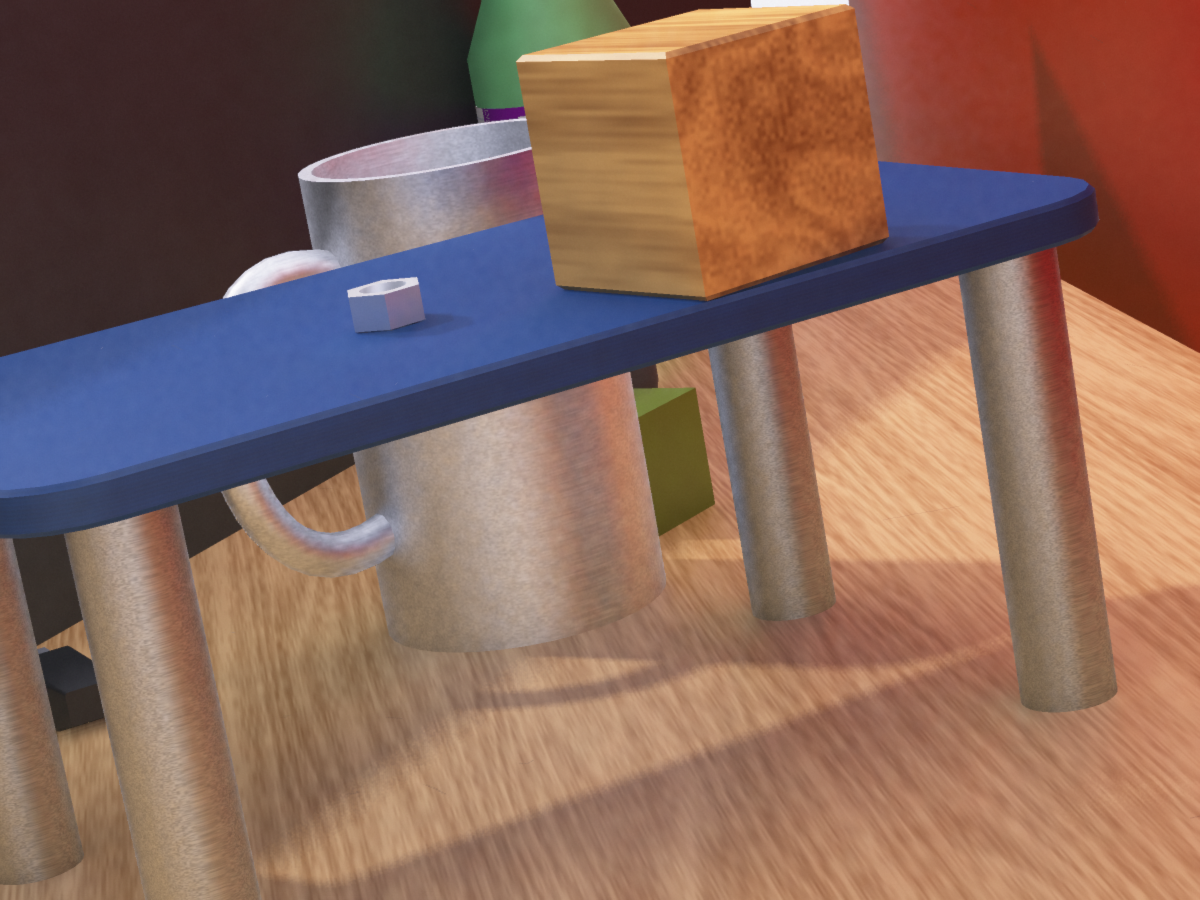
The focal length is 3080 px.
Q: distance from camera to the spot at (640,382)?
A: 82.4 centimetres
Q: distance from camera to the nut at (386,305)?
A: 54.7 centimetres
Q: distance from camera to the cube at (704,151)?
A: 52.2 centimetres
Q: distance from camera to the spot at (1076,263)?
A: 109.9 centimetres
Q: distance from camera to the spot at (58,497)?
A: 47.5 centimetres
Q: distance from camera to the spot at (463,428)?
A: 66.8 centimetres
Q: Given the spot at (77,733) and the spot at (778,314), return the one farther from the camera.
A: the spot at (77,733)
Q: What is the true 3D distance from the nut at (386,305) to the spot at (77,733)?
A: 17.2 centimetres
